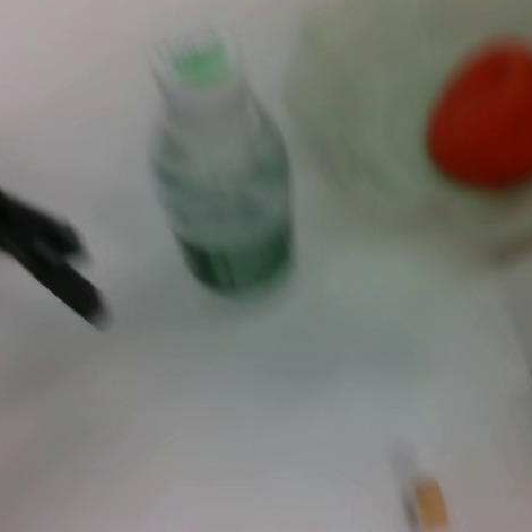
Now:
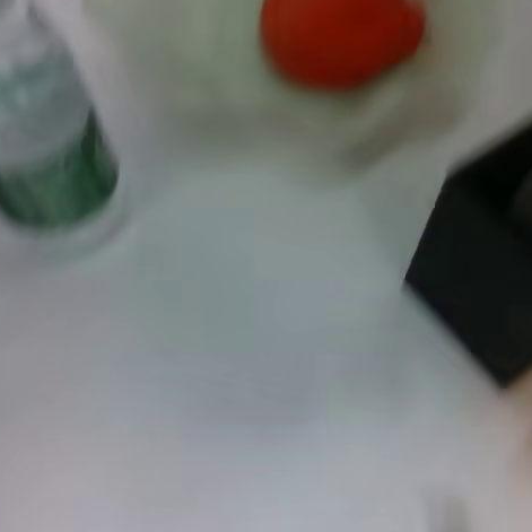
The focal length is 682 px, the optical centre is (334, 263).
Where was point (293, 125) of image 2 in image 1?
[447, 216]
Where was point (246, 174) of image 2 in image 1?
[400, 256]
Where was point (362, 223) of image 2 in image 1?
[503, 315]
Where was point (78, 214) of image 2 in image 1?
[261, 280]
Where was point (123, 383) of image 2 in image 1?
[275, 434]
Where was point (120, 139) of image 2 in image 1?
[293, 212]
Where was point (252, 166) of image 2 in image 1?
[406, 249]
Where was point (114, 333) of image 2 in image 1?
[271, 387]
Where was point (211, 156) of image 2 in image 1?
[370, 236]
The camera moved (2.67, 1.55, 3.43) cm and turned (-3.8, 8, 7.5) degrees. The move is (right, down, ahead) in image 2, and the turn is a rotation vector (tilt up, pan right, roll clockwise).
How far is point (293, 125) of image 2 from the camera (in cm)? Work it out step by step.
In image 1: (447, 216)
Lens distortion: small
Corrected for the turn = (447, 216) rotated by (3.8, -8, -7.5) degrees = (341, 163)
Disparity in x = 341 − 293 = 48 px
Pixels from centre = 341 − 334 = 7 px
Depth = (focal length × move right − pixels from centre × move ahead) ÷ disparity = (682 × 2.67 − 7 × 3.43) ÷ 48 = (1820.94 − 24.01) ÷ 48 = 1796.93 ÷ 48 = 37.4 cm
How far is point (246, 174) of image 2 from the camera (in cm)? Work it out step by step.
In image 1: (400, 256)
Lens distortion: small
Corrected for the turn = (400, 256) rotated by (3.8, -8, -7.5) degrees = (300, 208)
Disparity in x = 300 − 246 = 54 px
Pixels from centre = 300 − 334 = -34 px
Depth = (focal length × move right − pixels from centre × move ahead) ÷ disparity = (682 × 2.67 − (-34) × 3.43) ÷ 54 = (1820.94 − (-116.62)) ÷ 54 = 1937.56 ÷ 54 = 35.9 cm
